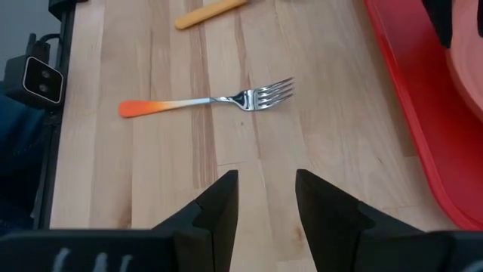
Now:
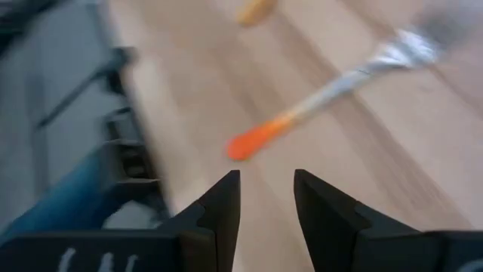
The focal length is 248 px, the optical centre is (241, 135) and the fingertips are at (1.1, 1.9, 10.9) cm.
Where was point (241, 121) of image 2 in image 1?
[138, 90]
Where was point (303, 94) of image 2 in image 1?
[183, 94]
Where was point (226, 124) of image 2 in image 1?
[128, 88]
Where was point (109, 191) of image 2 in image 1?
[12, 92]
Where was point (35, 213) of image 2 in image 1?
out of view
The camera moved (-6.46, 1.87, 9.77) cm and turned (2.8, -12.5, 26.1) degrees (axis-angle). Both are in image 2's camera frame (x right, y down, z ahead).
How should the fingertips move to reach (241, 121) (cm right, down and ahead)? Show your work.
In image 1: (138, 90)
Lens distortion: small
Without the rotation = (138, 90) rotated by (-2.8, 12.5, -26.1) degrees = (190, 139)
Shift in x = 190 - 241 = -51 px
Pixels from centre = 190 - 241 = -51 px
Depth = (focal length * move right - pixels from centre * move ahead) / shift = (248 * (-6.46) - (-51) * 9.77) / (-51) = (-1602.08 - (-498.27)) / (-51) = -1103.81 / (-51) = 21.6 cm
Right of the camera = (x - centre x) * depth / focal length = (241 - 241) * 21.6 / 248 = 0.0 cm
Down from the camera = (y - centre y) * depth / focal length = (121 - 135) * 21.6 / 248 = -1.2 cm
Offset = (right, down, depth) - fingertips = (0.0, -1.2, 21.6) - (1.1, 1.9, 10.9) = (-1.1, -3.1, 10.7) cm
Would closing now pinch that exact spot? no
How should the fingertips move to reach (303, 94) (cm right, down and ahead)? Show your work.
In image 1: (183, 94)
Lens distortion: small
Without the rotation = (183, 94) rotated by (-2.8, 12.5, -26.1) degrees = (228, 124)
Shift in x = 228 - 303 = -75 px
Pixels from centre = 228 - 241 = -13 px
Depth = (focal length * move right - pixels from centre * move ahead) / shift = (248 * (-6.46) - (-13) * 9.77) / (-75) = (-1602.08 - (-127.01)) / (-75) = -1475.07 / (-75) = 19.7 cm
Right of the camera = (x - centre x) * depth / focal length = (303 - 241) * 19.7 / 248 = 4.9 cm
Down from the camera = (y - centre y) * depth / focal length = (94 - 135) * 19.7 / 248 = -3.3 cm
Offset = (right, down, depth) - fingertips = (4.9, -3.3, 19.7) - (1.1, 1.9, 10.9) = (3.8, -5.2, 8.8) cm
Would closing now pinch that exact spot? no
